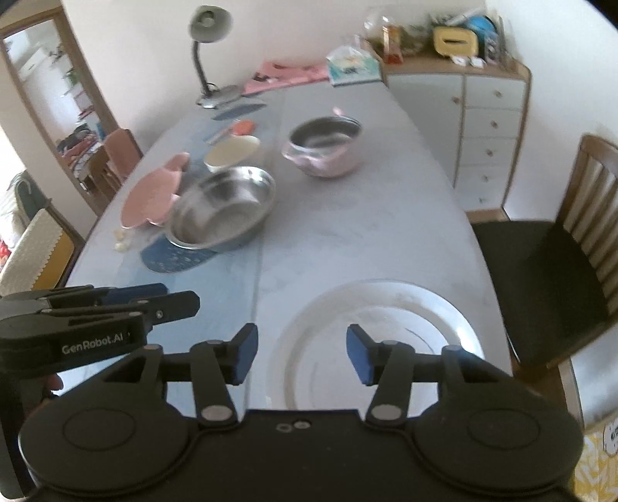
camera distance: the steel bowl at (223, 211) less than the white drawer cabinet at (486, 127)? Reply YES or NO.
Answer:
YES
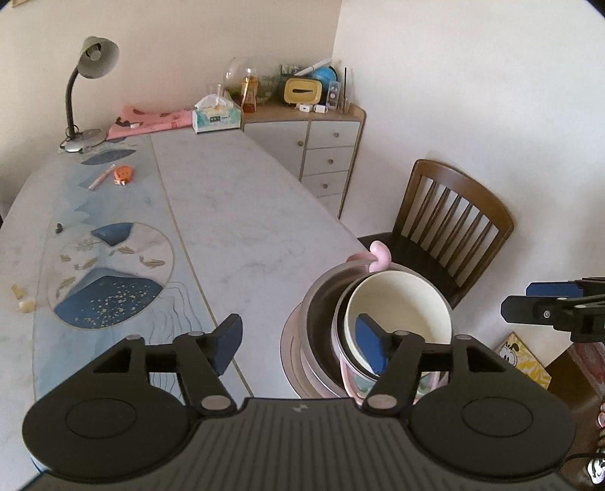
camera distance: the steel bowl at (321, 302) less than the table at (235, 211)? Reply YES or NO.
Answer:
YES
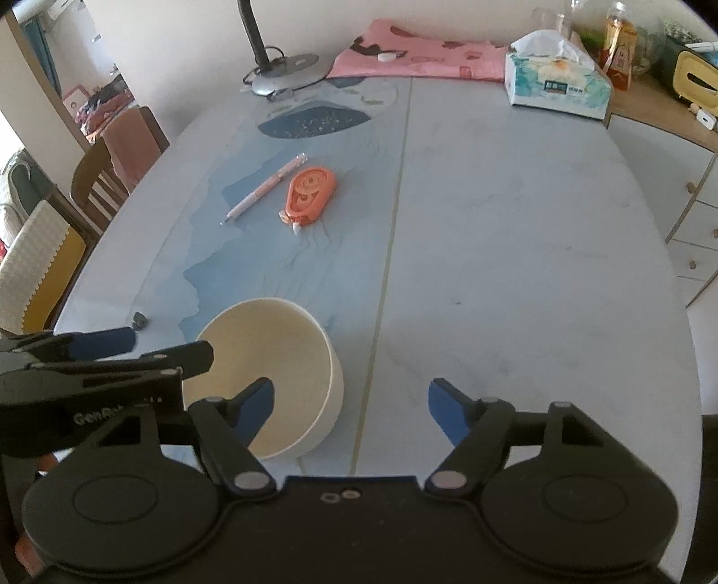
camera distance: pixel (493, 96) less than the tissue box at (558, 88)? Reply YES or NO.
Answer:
NO
